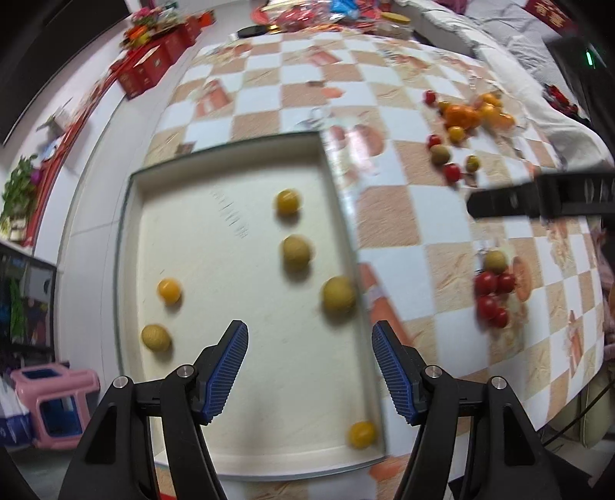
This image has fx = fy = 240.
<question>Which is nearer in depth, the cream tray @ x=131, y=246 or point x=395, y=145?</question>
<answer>cream tray @ x=131, y=246</answer>
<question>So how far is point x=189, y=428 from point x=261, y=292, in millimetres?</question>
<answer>144</answer>
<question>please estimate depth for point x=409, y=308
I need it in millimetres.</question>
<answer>192</answer>
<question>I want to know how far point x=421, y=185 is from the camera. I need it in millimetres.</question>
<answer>225</answer>
